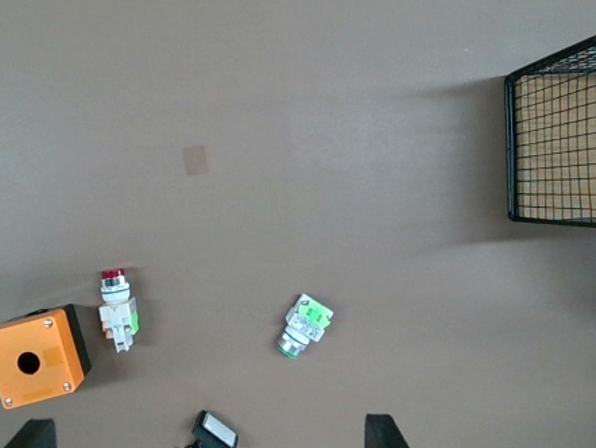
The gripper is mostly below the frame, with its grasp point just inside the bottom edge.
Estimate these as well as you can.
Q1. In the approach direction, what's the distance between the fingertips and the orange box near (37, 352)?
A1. 32.7 cm

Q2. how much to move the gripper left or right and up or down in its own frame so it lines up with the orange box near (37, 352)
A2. 19.1 cm left, 8.3 cm down

